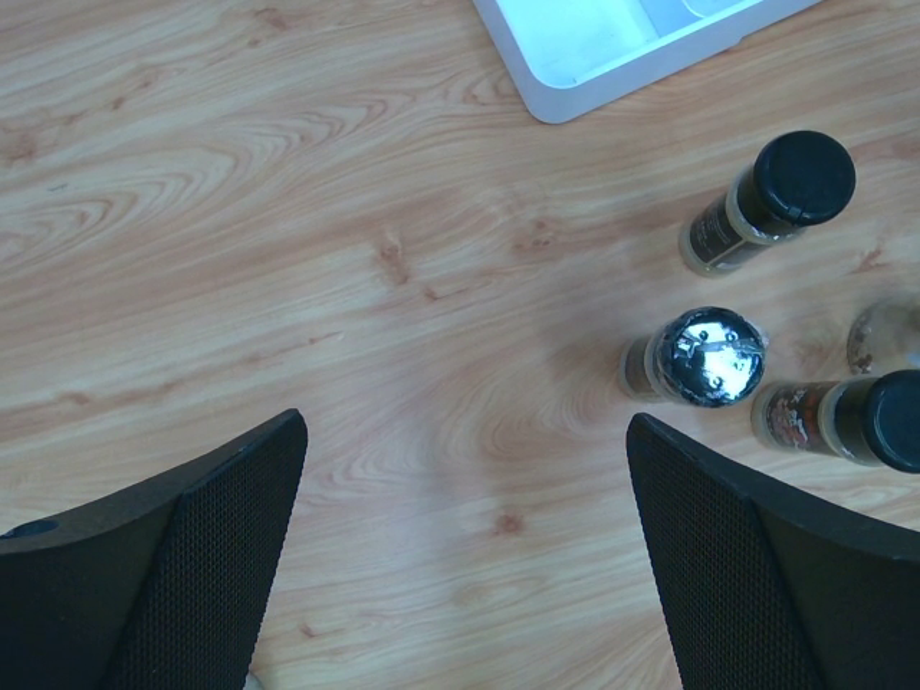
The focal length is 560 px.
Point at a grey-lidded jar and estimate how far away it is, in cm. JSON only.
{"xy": [705, 360], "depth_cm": 22.1}
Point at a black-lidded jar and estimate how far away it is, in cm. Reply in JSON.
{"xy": [799, 183], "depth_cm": 22.8}
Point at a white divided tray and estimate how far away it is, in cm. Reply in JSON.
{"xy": [572, 53], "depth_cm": 34.6}
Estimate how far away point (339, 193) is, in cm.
34.7
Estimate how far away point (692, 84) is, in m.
0.34
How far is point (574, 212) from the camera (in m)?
0.34
